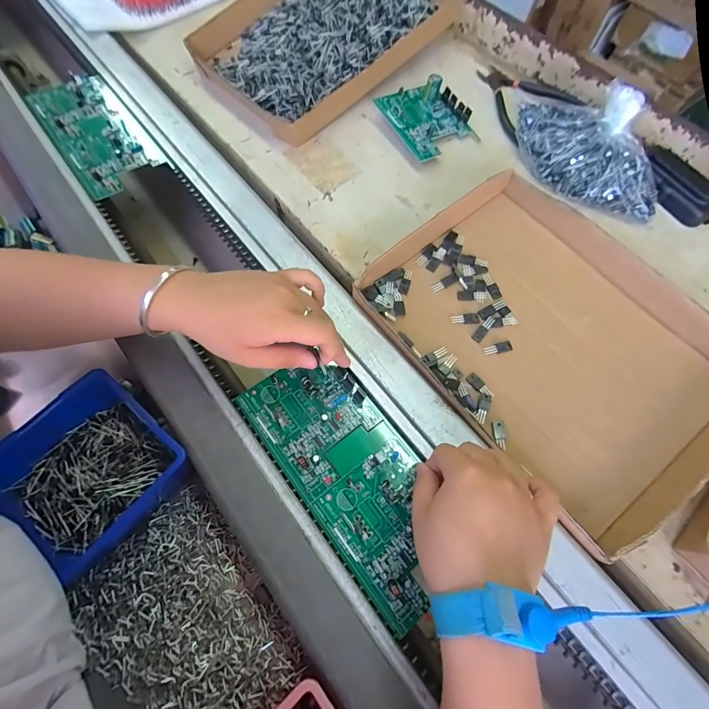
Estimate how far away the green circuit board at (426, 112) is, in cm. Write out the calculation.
Edges: (395, 132), (464, 103)
Real span ≈ 9.2 cm
Apparent span = √((464 − 395)² + (132 − 103)²) = 75 px
Focal length ≈ 370 px
Depth = focal length × real span / apparent span = 370 × 9.2 / 75 = 45.4 cm
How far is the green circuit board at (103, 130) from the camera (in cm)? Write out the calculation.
Edges: (45, 86), (119, 193)
Real span ≈ 15.8 cm
Apparent span = √((119 − 45)² + (193 − 86)²) = 130 px
Depth = focal length × real span / apparent span = 370 × 15.8 / 130 = 45.0 cm
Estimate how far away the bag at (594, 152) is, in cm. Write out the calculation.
Edges: (616, 81), (616, 218)
Real span ≈ 15.1 cm
Apparent span = 218 − 81 = 137 px
Depth = focal length × real span / apparent span = 370 × 15.1 / 137 = 40.8 cm
